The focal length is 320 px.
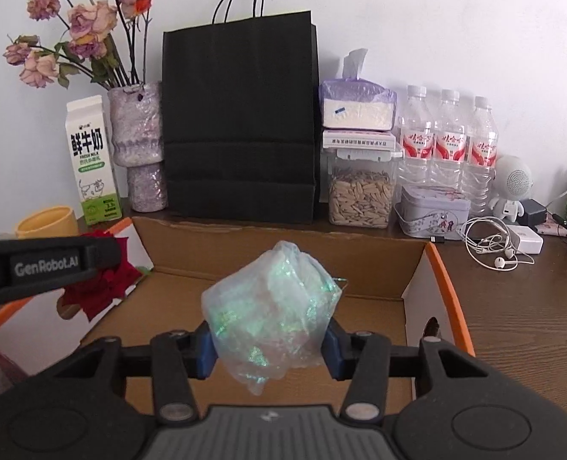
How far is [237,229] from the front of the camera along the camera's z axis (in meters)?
0.317

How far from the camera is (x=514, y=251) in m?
0.378

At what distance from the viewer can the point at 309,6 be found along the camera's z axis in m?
0.456

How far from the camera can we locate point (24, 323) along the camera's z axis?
0.604ft

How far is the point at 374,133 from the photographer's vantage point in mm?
400

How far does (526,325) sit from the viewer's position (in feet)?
0.837

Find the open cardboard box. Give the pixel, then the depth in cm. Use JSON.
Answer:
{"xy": [355, 254], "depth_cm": 30.1}

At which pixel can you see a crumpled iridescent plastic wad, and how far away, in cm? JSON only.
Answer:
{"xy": [272, 311], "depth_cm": 11.4}

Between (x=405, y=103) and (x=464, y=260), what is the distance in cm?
27.6

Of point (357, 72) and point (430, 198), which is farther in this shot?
point (430, 198)

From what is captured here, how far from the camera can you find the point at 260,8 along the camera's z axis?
444 mm

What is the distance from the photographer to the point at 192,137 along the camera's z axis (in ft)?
1.603

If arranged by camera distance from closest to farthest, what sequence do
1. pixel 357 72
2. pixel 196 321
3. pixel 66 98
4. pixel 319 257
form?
pixel 196 321
pixel 319 257
pixel 357 72
pixel 66 98

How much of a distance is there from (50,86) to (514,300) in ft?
3.426

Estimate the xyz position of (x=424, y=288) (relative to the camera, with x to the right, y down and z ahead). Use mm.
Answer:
(125, 51, 257)

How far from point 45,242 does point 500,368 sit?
0.327 meters

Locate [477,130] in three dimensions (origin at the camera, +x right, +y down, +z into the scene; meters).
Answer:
(0.336, -0.175, 0.454)

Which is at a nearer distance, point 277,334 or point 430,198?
point 277,334

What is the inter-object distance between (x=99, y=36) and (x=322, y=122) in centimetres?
37.5
